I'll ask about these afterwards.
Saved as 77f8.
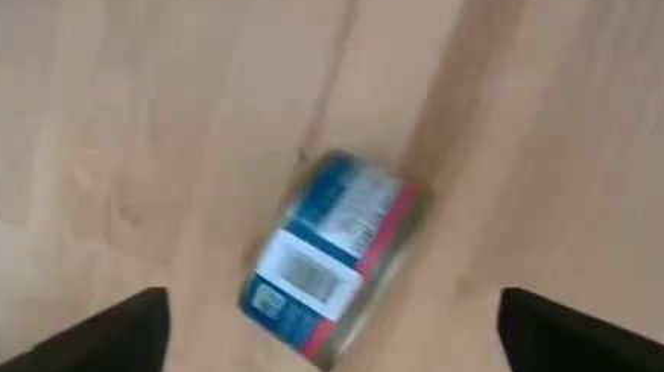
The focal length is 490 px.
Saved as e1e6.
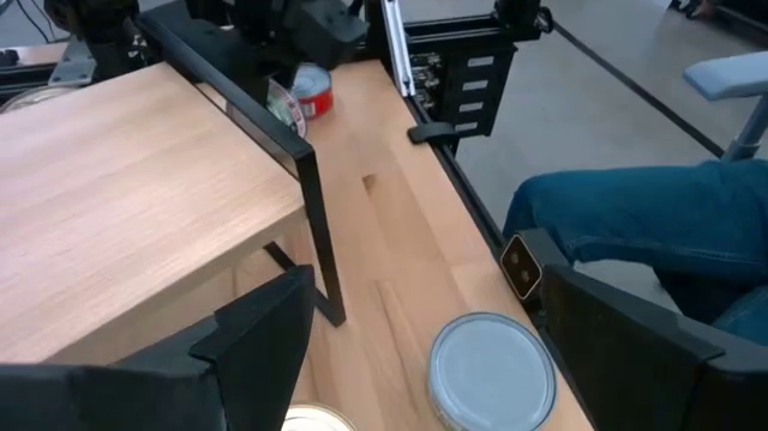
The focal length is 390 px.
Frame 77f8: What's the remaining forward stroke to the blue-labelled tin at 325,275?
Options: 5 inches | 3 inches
3 inches

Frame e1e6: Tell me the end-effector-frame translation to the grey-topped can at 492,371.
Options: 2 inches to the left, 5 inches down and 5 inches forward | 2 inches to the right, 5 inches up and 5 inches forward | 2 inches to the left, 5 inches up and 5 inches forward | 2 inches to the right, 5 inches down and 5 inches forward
2 inches to the right, 5 inches down and 5 inches forward

